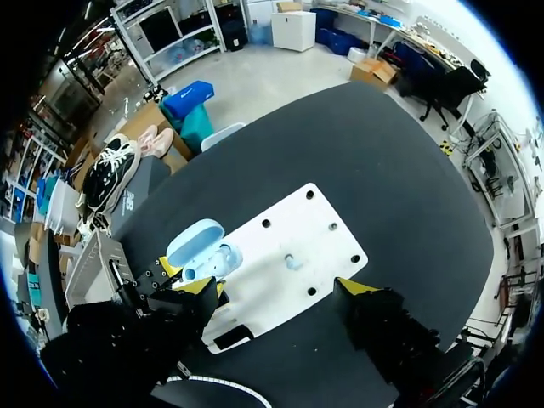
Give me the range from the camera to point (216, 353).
Depth: 21.9 cm.
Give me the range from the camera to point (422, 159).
Depth: 29.3 cm.
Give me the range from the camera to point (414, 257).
Depth: 24.3 cm.
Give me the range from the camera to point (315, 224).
Depth: 26.6 cm.
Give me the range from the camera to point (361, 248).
Depth: 25.8 cm.
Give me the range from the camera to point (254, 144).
Depth: 32.7 cm.
